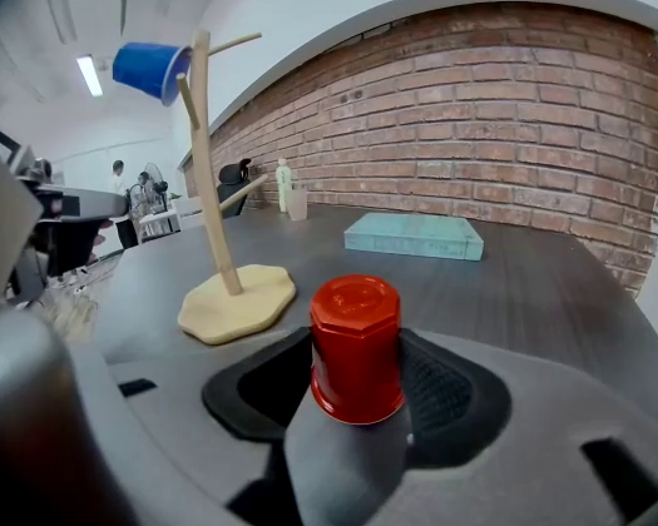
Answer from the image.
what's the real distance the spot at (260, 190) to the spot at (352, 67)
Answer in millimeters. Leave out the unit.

967

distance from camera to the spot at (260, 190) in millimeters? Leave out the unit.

1236

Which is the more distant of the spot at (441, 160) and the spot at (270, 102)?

spot at (270, 102)

